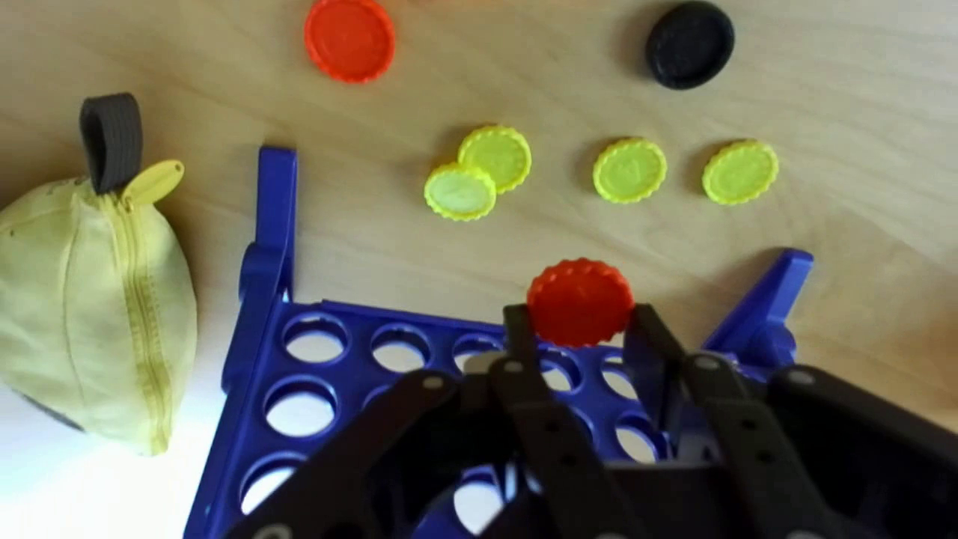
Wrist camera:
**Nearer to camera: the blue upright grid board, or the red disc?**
red disc

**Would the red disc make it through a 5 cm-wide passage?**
yes

